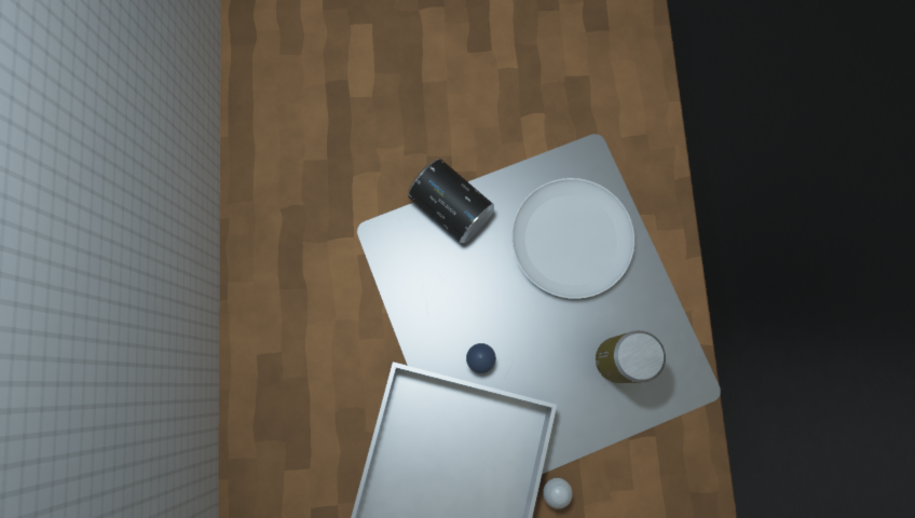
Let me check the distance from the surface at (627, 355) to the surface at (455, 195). 12 in
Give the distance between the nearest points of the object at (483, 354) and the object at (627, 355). 6 in
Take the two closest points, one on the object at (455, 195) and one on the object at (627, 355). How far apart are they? 10 in
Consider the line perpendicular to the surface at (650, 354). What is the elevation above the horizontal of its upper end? 90 deg
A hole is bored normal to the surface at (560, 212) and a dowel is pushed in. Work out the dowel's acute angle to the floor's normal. 0 deg
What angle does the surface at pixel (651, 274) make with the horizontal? 0 deg
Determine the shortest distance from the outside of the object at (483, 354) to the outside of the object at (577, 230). 4 in
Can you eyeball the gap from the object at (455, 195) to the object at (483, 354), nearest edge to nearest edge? 6 in
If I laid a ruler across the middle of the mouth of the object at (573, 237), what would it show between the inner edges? 7 in
